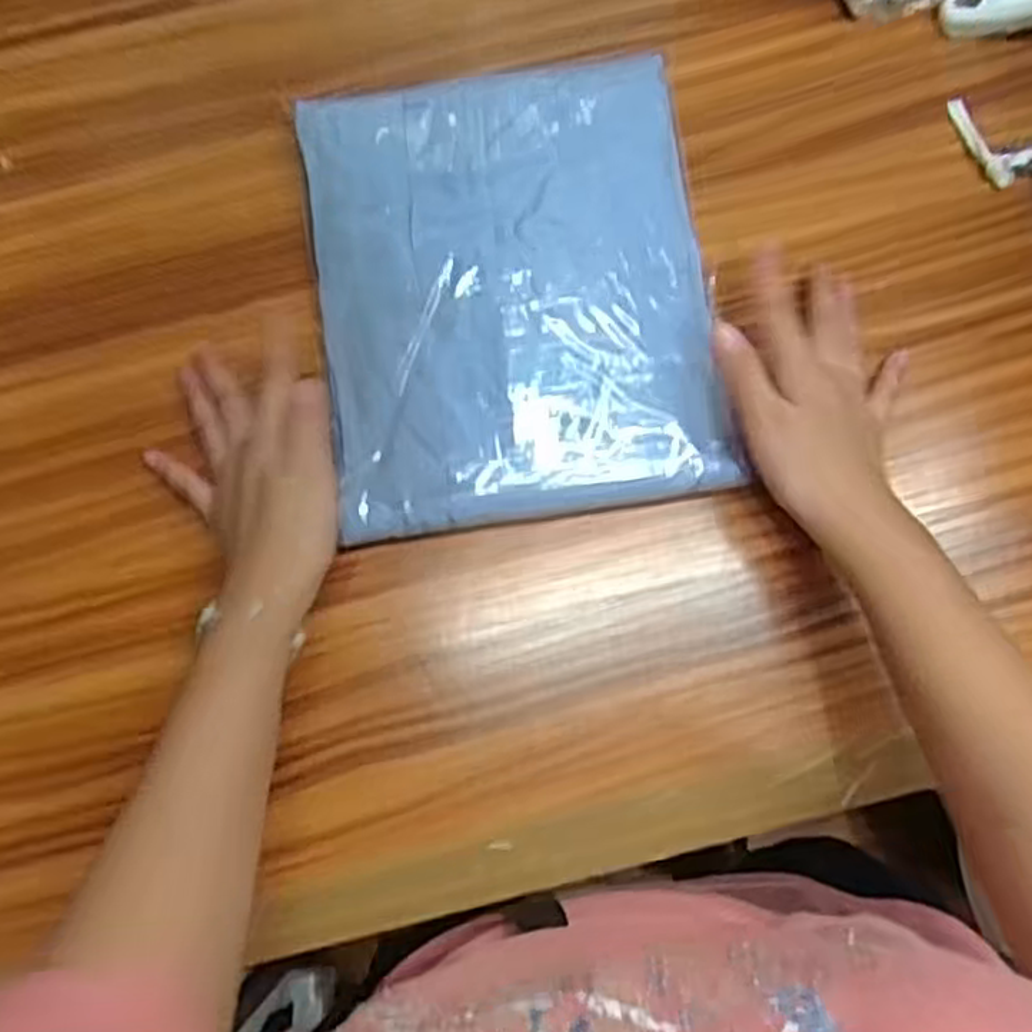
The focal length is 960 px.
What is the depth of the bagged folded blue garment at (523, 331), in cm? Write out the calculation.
Opposite edges: (479, 77), (544, 518)
Physical size ~ 23.5 cm
Size in pixels = sqrt((544 - 479)**2 + (518 - 77)**2) = 446 px
Depth = focal length * physical size / size in pixels = 960 * 23.5 / 446 = 50.6 cm
